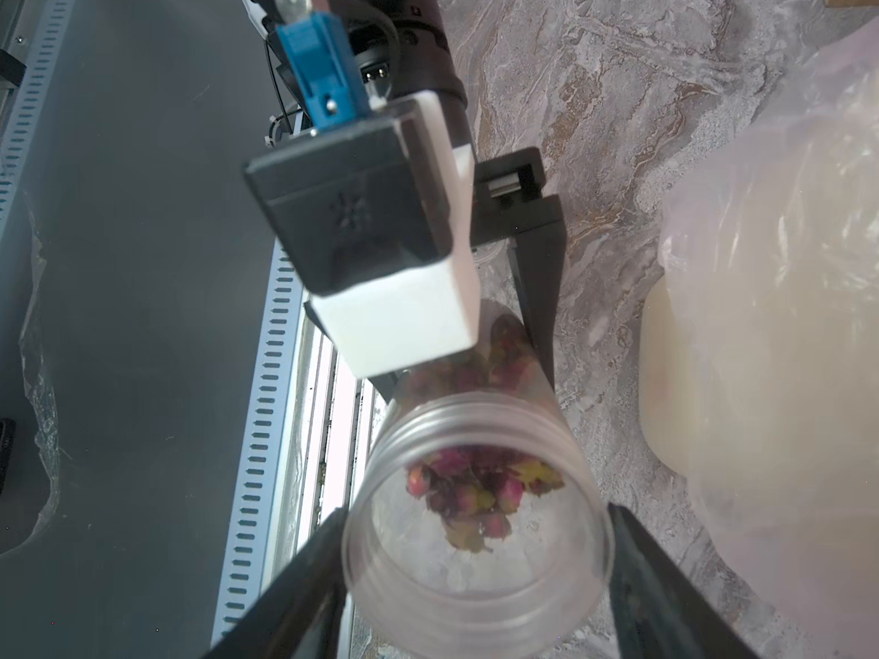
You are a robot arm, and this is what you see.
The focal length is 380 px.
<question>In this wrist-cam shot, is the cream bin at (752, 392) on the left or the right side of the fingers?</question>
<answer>right</answer>
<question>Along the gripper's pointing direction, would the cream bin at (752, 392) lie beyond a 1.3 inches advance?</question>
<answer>Yes</answer>
